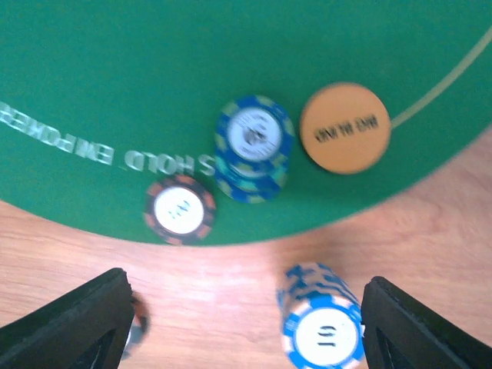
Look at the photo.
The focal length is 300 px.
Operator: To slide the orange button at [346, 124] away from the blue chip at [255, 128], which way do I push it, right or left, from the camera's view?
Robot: right
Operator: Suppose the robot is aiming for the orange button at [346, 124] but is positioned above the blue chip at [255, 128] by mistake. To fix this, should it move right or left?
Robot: right
